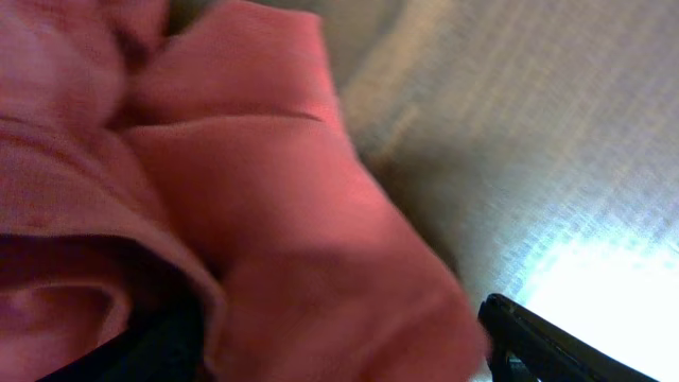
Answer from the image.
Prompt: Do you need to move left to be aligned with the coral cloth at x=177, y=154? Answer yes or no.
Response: yes

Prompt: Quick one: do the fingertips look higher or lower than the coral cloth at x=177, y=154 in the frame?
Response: lower

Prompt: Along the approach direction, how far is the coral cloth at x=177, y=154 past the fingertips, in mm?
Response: 20

